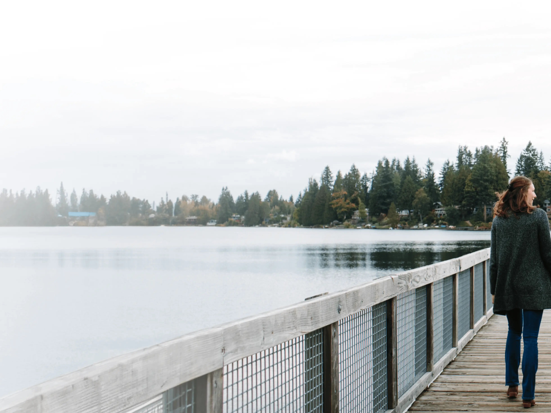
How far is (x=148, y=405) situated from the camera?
1.93 m

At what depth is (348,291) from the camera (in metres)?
3.40

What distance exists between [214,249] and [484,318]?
6682 cm

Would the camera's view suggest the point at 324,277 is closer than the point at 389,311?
No

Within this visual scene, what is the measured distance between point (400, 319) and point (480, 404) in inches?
40.0

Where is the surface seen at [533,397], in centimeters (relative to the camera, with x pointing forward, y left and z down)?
(479, -198, 146)

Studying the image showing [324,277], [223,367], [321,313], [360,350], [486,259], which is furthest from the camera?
[324,277]

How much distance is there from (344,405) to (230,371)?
1.42 m

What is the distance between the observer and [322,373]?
10.5ft

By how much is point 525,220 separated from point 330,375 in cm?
225

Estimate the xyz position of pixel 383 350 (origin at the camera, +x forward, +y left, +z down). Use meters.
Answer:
(4.24, -0.73, 0.97)

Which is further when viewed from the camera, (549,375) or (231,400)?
(549,375)

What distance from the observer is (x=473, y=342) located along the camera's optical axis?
7.40 meters

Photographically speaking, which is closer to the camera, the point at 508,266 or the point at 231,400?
the point at 231,400

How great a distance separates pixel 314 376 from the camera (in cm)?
312

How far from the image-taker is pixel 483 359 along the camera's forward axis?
6.53 metres

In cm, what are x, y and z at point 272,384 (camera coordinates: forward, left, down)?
(285, 1, 81)

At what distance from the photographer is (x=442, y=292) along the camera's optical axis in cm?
602

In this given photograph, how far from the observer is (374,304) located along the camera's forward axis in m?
3.85

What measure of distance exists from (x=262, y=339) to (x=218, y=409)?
40 cm

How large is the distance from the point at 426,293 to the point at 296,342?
8.87 ft

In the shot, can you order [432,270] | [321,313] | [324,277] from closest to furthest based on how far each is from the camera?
[321,313], [432,270], [324,277]

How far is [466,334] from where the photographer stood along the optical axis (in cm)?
729
